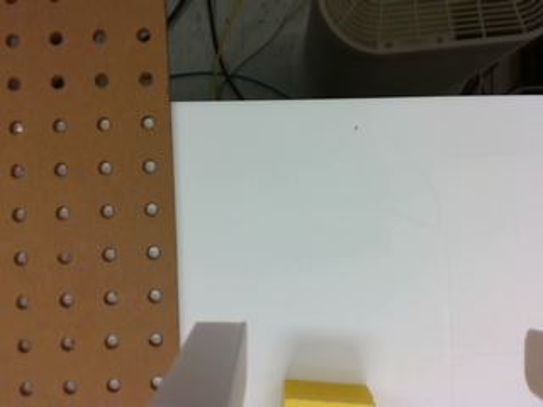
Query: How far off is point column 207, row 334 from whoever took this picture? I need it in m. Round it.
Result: 0.13 metres
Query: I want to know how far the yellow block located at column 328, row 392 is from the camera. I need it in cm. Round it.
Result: 29 centimetres
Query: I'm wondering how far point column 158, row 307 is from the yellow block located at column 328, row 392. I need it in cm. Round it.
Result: 11 centimetres
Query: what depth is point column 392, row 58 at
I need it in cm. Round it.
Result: 77 centimetres
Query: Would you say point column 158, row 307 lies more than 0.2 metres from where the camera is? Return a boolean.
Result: true
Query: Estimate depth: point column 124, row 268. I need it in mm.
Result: 305 millimetres
